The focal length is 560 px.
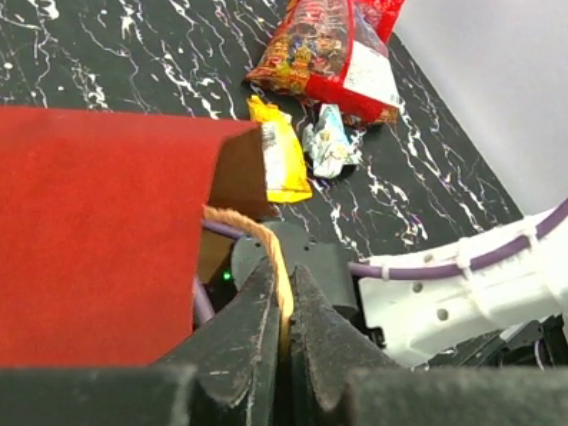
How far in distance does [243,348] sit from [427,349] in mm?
261

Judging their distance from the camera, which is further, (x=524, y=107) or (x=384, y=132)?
(x=524, y=107)

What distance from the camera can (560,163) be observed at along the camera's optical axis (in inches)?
31.41

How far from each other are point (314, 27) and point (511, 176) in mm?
394

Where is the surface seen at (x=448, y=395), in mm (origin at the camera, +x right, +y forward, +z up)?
(9, 32, -10)

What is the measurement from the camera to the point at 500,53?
0.819m

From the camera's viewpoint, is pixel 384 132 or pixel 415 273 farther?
pixel 384 132

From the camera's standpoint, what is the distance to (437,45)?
89.0cm

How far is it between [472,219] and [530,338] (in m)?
0.173

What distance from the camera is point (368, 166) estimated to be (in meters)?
0.696

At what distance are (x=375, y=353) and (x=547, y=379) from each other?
53 mm

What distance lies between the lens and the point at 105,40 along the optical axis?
0.585 metres

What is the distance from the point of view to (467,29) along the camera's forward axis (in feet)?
2.775

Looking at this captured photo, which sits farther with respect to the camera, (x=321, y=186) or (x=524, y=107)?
(x=524, y=107)

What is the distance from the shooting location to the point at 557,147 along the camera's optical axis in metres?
0.795

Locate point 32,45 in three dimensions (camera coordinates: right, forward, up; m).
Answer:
(-0.243, 0.537, 0.162)

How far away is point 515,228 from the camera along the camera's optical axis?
30.6 centimetres

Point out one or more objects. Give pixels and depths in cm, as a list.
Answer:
- yellow packet (279, 146): 60.1 cm
